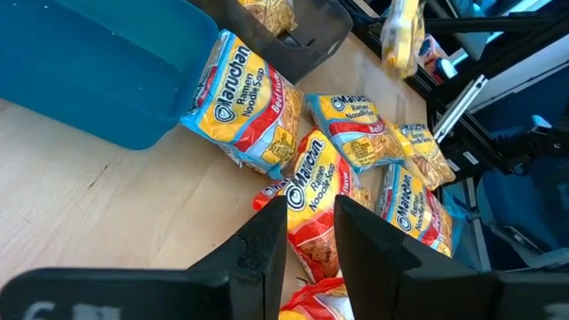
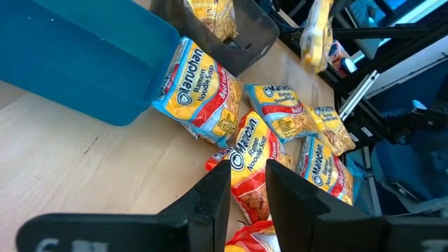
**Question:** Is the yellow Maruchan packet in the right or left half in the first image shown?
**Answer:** Right.

